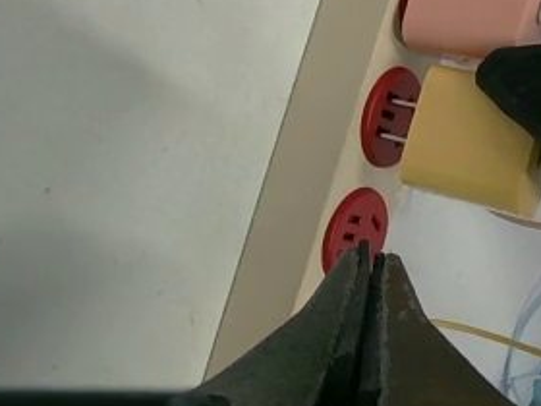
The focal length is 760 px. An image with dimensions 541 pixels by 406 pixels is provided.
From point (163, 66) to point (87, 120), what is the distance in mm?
28

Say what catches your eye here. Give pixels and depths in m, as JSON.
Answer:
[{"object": "yellow plug", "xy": [470, 145], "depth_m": 0.226}]

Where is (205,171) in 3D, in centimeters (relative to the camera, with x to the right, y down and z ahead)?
(-2.0, -1.0, 25.1)

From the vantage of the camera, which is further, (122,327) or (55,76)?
(122,327)

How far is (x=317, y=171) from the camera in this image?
0.256 meters

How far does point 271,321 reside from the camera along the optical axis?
26.0 centimetres

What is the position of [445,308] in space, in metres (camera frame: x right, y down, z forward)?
(0.098, 0.059, 0.416)

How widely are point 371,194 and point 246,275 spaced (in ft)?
0.170

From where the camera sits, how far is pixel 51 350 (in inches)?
8.91

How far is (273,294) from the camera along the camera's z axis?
0.853ft

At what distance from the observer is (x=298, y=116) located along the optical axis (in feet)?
0.867

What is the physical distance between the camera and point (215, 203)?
257mm

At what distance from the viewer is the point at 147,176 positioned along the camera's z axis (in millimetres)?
234

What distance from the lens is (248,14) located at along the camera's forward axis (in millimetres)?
245

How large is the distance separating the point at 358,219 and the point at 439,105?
5.3 centimetres

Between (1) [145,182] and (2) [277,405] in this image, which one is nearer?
(2) [277,405]

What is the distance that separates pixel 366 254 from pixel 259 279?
0.124 m
